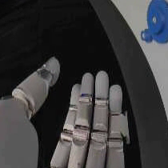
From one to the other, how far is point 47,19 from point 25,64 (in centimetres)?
41.3

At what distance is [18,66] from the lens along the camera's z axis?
2.390 feet

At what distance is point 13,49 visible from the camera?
80.0 centimetres

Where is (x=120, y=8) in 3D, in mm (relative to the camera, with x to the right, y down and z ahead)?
(117, -177, 307)

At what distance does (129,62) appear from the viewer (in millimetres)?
341

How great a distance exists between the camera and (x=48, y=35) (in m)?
0.83

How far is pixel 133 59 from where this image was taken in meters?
0.31

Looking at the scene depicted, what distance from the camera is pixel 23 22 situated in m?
0.93

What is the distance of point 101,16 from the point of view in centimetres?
49.3

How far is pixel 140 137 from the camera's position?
1.006 feet

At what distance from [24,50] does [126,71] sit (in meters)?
0.76

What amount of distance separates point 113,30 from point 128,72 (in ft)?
0.45

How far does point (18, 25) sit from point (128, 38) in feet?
3.38

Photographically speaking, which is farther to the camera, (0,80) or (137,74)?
(0,80)

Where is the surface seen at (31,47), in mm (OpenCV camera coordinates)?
(-396, -246, 792)

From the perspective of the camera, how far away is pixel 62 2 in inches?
39.01

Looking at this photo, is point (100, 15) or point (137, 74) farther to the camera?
point (100, 15)

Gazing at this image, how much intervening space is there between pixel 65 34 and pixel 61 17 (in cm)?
20.3

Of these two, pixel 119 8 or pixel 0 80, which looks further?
pixel 0 80

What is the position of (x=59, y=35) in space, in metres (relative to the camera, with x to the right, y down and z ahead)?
(-0.171, -0.303, 0.818)

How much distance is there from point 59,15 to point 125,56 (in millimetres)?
772
